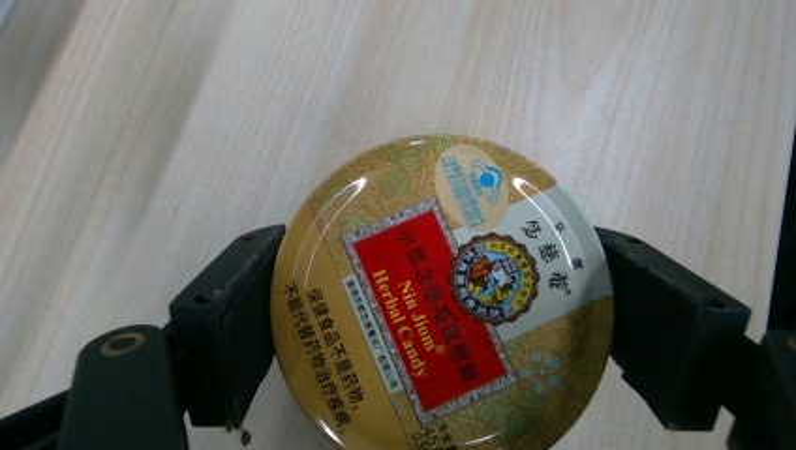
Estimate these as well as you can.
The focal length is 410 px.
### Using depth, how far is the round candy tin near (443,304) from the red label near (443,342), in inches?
0.3 in.

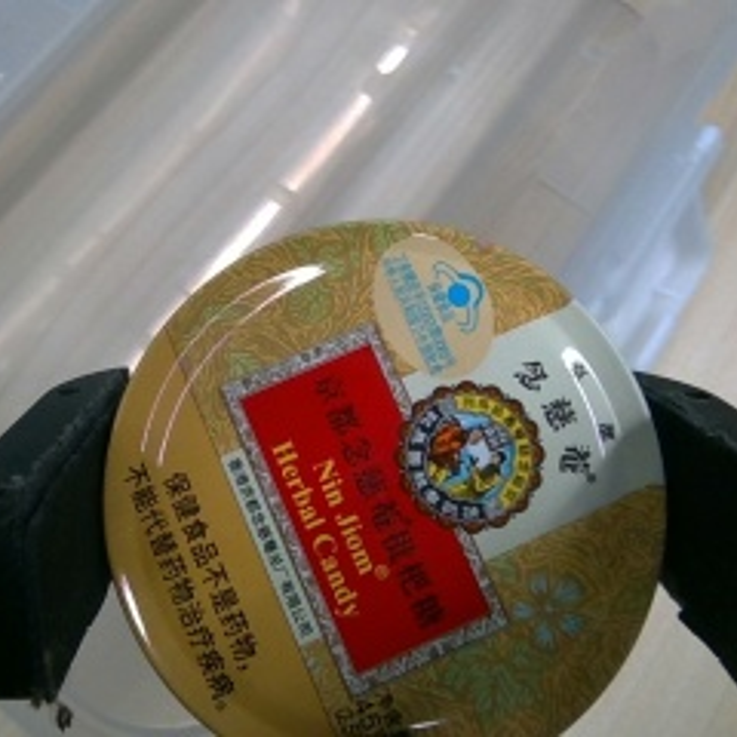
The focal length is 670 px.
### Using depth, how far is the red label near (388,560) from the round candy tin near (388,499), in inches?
0.3 in.

